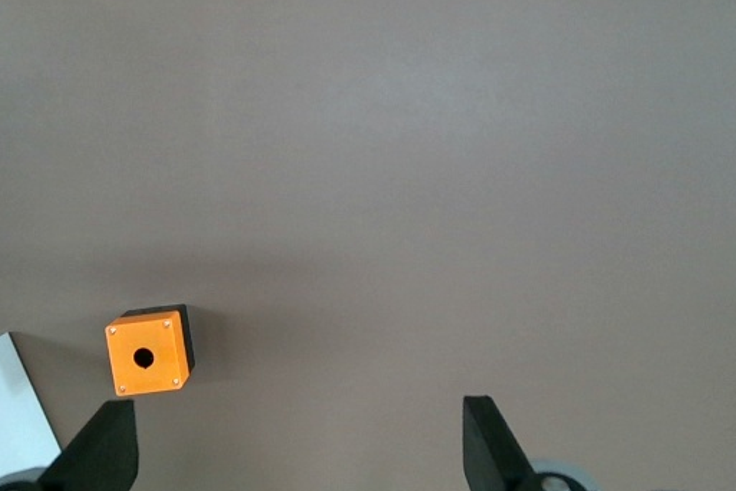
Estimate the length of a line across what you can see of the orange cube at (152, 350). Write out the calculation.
Actual size: about 8.6 cm
Opposite edges: (109, 357), (191, 344)
Apparent size = sqrt((191 - 109)^2 + (357 - 344)^2) = 83 px
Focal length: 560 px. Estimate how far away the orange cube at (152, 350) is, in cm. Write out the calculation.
Distance from the camera = focal length * actual size / apparent size = 560 * 8.6 / 83 = 58.0 cm
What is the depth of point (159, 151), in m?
0.63
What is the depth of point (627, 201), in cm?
64.0
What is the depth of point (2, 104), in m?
0.62
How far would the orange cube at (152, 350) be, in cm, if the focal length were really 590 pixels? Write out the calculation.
Distance from the camera = focal length * actual size / apparent size = 590 * 8.6 / 83 = 61.1 cm
